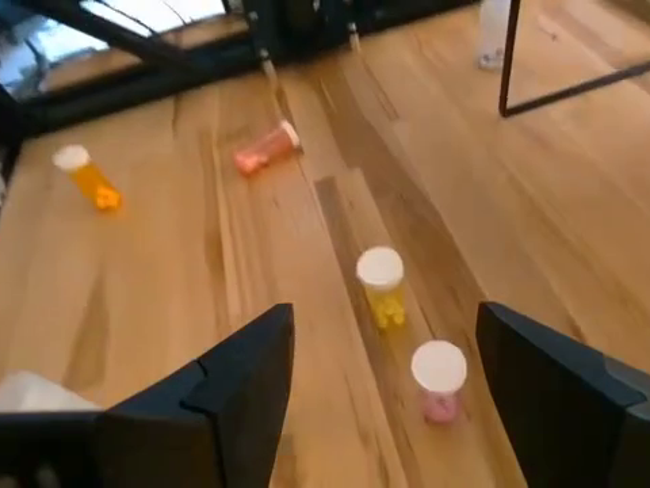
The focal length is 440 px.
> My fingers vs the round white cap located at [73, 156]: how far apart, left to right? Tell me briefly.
Should be 252 mm left.
